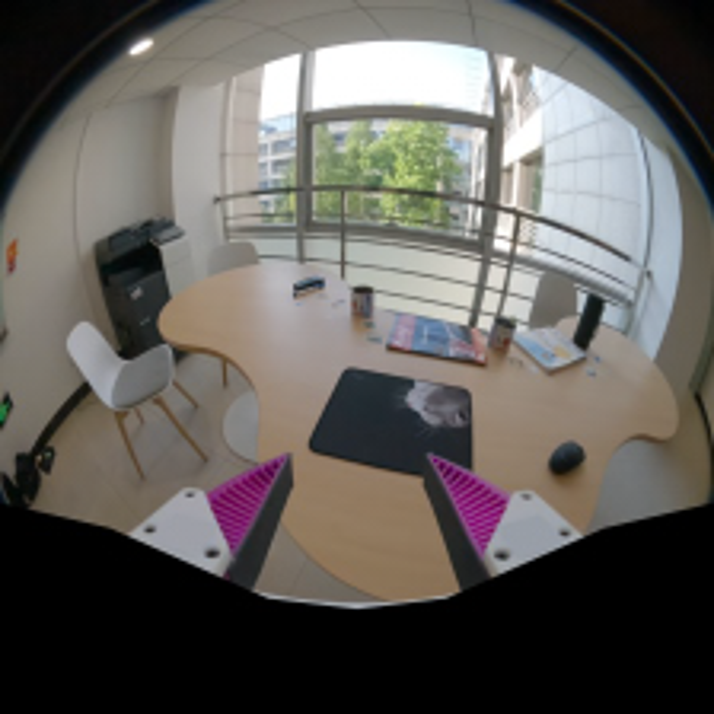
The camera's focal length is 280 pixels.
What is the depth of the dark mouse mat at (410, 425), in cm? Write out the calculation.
True size ≈ 29.7 cm
Endpoints: (321, 410), (469, 436)
Apparent size = √((469 − 321)² + (436 − 410)²) = 150 px
Depth = focal length × true size ÷ apparent size = 280 × 29.7 ÷ 150 = 55.4 cm
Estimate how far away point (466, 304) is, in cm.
208.2
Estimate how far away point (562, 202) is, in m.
1.455
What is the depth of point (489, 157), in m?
1.416
